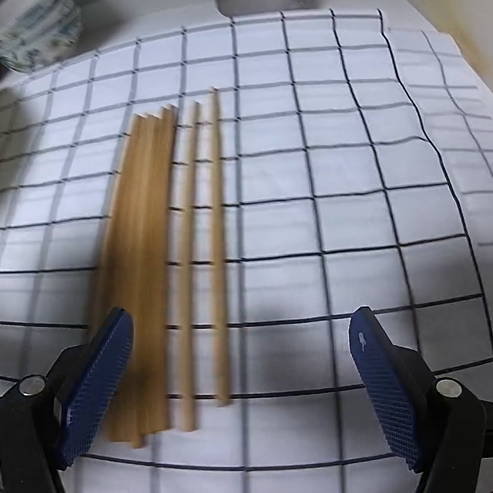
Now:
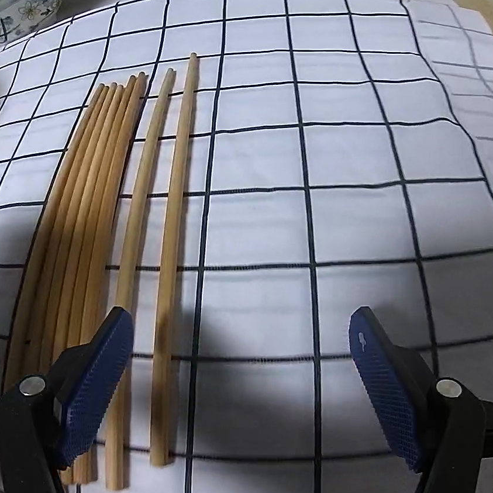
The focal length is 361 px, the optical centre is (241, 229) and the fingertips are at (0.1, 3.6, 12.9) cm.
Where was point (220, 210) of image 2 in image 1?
[251, 217]
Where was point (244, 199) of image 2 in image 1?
[268, 208]
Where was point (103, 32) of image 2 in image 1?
[129, 66]
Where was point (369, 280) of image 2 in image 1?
[363, 262]
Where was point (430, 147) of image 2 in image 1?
[406, 161]
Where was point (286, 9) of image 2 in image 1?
[286, 45]
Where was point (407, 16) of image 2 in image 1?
[388, 46]
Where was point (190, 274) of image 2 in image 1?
[235, 265]
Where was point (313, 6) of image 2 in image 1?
[309, 41]
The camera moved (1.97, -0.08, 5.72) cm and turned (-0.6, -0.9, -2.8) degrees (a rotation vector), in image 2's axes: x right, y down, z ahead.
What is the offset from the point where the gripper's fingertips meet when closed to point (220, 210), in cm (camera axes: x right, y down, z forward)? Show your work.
Same point in image 1: (251, 217)
Lens distortion: small
Corrected for the turn = (251, 217) rotated by (0.6, 0.9, 2.8) degrees = (257, 214)
Disparity in x = 257 - 220 = 37 px
Pixels from centre = 257 - 241 = 16 px
Depth = (focal length · move right - pixels from centre · move ahead) / disparity = (361 · 1.97 - 16 · 5.72) / 37 = (711.17 - 91.52) / 37 = 619.65 / 37 = 16.7 cm
Right of the camera = (x - centre x) · depth / focal length = (220 - 241) · 16.7 / 361 = -1.0 cm
Down from the camera = (y - centre y) · depth / focal length = (210 - 229) · 16.7 / 361 = -0.9 cm
From the fingertips = (right, down, depth) - fingertips = (-1.0, -0.9, 16.7) - (0.1, 3.6, 12.9) = (-1.1, -4.5, 3.8) cm
Would the fingertips close on that exact spot? no
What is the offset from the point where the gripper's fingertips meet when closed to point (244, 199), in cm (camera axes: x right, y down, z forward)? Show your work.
Same point in image 1: (268, 208)
Lens distortion: small
Corrected for the turn = (268, 208) rotated by (0.6, 0.9, 2.8) degrees = (275, 206)
Disparity in x = 275 - 244 = 31 px
Pixels from centre = 275 - 241 = 34 px
Depth = (focal length · move right - pixels from centre · move ahead) / disparity = (361 · 1.97 - 34 · 5.72) / 31 = (711.17 - 194.48) / 31 = 516.69 / 31 = 16.7 cm
Right of the camera = (x - centre x) · depth / focal length = (244 - 241) · 16.7 / 361 = 0.1 cm
Down from the camera = (y - centre y) · depth / focal length = (199 - 229) · 16.7 / 361 = -1.4 cm
From the fingertips = (right, down, depth) - fingertips = (0.1, -1.4, 16.7) - (0.1, 3.6, 12.9) = (0.0, -5.0, 3.8) cm
Would the fingertips close on that exact spot? no
